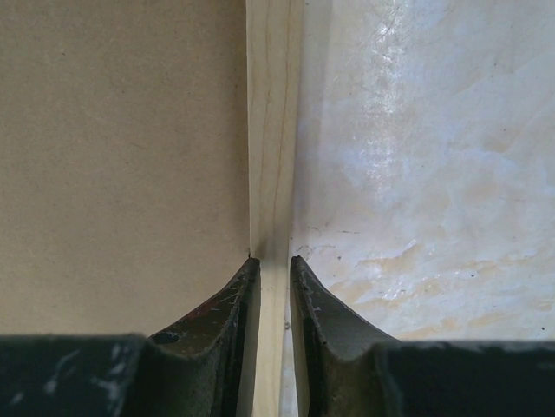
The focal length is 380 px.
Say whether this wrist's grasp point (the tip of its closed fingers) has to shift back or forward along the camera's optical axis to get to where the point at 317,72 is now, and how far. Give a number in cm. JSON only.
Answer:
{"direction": "back", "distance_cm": 2.6}

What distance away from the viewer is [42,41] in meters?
0.120

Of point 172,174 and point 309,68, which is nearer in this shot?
point 309,68

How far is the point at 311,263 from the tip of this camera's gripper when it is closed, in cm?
2.9

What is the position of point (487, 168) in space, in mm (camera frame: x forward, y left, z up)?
(141, -80, 15)

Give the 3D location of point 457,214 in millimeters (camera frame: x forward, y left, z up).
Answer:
(153, -75, -2)

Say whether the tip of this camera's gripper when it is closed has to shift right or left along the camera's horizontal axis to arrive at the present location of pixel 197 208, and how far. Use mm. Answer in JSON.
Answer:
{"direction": "left", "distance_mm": 31}

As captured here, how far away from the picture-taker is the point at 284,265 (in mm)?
165

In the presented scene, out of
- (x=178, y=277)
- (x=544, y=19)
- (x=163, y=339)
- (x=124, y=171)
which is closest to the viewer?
(x=163, y=339)

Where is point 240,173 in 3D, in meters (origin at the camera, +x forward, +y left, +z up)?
(0.143, 0.014, 0.013)

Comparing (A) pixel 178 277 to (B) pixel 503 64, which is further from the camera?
(A) pixel 178 277

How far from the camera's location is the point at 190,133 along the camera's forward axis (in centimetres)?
13.4

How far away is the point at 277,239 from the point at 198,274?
4.2 cm

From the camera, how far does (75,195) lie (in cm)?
14.8

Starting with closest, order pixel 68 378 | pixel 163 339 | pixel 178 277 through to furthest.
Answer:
pixel 68 378, pixel 163 339, pixel 178 277

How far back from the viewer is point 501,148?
0.445ft

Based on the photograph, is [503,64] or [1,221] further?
[1,221]

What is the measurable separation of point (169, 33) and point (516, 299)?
0.191 meters

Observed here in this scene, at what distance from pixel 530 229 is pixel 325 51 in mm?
116

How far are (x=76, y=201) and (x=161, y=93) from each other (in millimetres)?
59

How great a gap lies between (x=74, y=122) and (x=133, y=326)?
0.106 m

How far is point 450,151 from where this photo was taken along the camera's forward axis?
13.7cm

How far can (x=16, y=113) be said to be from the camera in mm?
132

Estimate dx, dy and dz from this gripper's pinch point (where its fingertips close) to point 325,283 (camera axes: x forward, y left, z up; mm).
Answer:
(30, -24, -14)

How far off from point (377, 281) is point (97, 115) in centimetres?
13.7

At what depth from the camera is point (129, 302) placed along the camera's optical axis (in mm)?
181

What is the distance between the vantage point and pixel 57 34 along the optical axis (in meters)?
0.119
